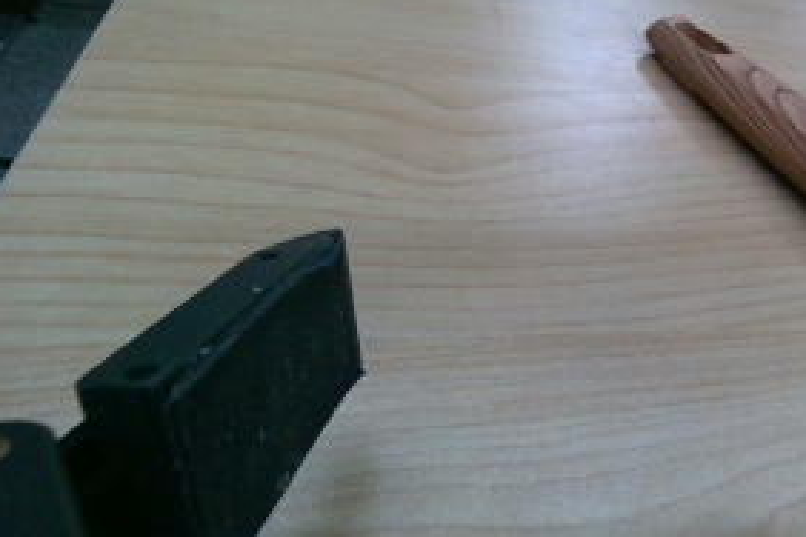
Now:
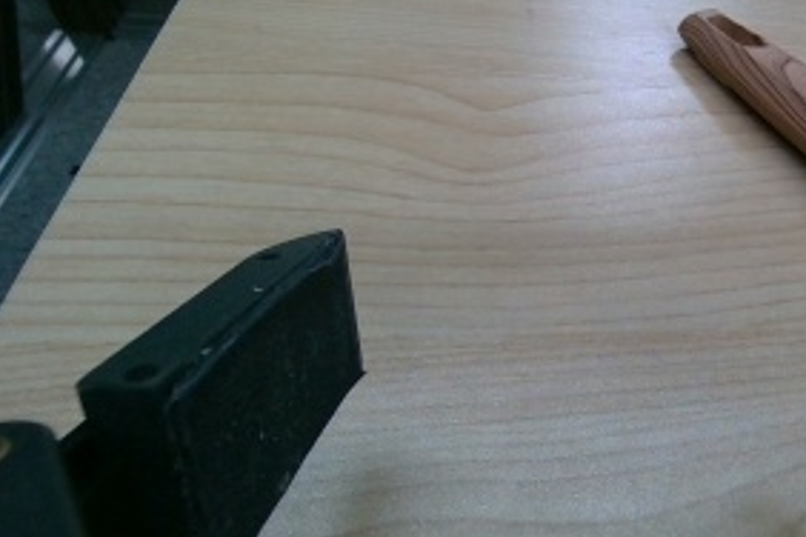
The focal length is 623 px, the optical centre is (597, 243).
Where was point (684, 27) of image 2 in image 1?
[651, 32]
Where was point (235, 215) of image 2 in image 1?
[191, 212]
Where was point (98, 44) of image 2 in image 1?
[18, 26]
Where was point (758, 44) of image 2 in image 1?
[724, 52]
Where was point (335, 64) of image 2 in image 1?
[296, 57]
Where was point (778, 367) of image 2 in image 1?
[746, 368]
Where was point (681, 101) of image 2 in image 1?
[648, 106]
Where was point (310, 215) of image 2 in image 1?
[271, 213]
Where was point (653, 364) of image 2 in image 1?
[625, 366]
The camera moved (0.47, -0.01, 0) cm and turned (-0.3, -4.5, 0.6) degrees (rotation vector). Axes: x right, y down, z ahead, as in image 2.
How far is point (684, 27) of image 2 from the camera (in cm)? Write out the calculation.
In image 1: (651, 32)
Lens distortion: small
With the camera's turn undone = (651, 32) rotated by (0.3, 4.5, -0.6) degrees = (699, 25)
Shift in x = 699 − 684 = 15 px
Pixels from centre = 699 − 597 = 102 px
Depth = (focal length × move right − pixels from centre × move ahead) ÷ shift = (623 × 0.47 − 102 × 0) ÷ 15 = (292.81 − 0) ÷ 15 = 292.81 ÷ 15 = 19.5 cm
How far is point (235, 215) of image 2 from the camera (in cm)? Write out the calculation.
In image 1: (191, 212)
Lens distortion: small
With the camera's turn undone = (191, 212) rotated by (0.3, 4.5, -0.6) degrees = (257, 214)
Shift in x = 257 − 235 = 22 px
Pixels from centre = 257 − 597 = -340 px
Depth = (focal length × move right − pixels from centre × move ahead) ÷ shift = (623 × 0.47 − (-340) × 0) ÷ 22 = (292.81 − 0) ÷ 22 = 292.81 ÷ 22 = 13.3 cm
